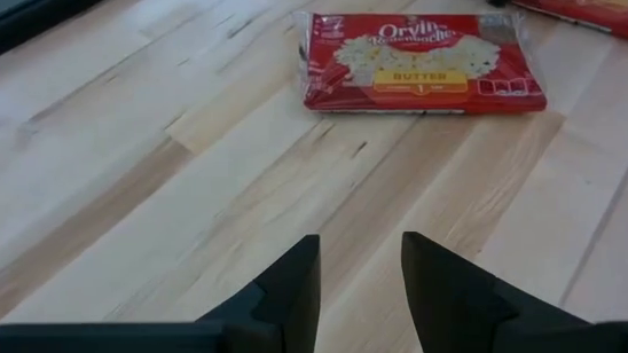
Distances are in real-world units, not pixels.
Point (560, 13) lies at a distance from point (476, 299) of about 35.2 cm.
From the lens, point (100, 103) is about 30.1 cm away.
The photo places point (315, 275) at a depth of 8.6 cm.
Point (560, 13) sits 31.5 cm from the camera.
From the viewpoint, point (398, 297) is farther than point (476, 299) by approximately 12.9 cm.
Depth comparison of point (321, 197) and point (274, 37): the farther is point (274, 37).
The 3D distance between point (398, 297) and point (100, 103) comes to 26.9 cm.
